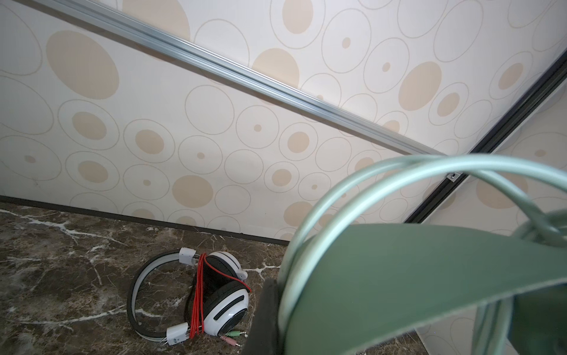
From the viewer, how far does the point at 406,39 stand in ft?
1.37

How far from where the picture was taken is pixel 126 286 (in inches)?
16.08

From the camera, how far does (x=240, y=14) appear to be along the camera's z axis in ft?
1.17

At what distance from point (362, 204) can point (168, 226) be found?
60.5 centimetres

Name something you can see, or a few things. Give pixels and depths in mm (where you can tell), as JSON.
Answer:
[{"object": "green headset", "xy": [414, 277]}, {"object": "white headset", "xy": [228, 302], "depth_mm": 371}]

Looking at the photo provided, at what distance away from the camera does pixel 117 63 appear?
0.37 m

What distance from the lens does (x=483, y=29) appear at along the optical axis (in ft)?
1.41

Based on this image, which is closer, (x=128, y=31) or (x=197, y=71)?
(x=128, y=31)

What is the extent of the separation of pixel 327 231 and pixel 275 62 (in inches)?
16.15

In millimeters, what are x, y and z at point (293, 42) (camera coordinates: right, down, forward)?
(25, -247, 390)

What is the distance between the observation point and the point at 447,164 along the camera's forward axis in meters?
0.07

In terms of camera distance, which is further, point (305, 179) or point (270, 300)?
point (305, 179)

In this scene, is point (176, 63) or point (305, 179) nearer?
point (176, 63)

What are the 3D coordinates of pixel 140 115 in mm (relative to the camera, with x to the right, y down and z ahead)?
(-299, -124, 422)

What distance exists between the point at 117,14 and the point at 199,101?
165 mm

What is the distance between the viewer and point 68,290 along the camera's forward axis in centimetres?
36.8

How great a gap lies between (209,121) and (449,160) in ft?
1.50

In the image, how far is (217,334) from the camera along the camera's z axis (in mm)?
370
